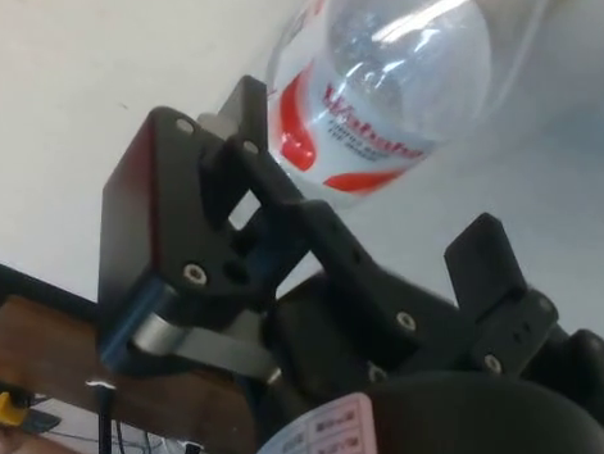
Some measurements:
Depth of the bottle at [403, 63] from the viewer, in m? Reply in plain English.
Somewhere near 0.230 m.

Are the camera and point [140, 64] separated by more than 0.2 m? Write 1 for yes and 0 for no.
1

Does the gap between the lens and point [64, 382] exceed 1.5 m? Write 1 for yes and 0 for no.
0

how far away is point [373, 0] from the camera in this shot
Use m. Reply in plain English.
About 0.229 m from the camera.

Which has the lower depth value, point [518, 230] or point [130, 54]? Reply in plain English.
Point [130, 54] is nearer.

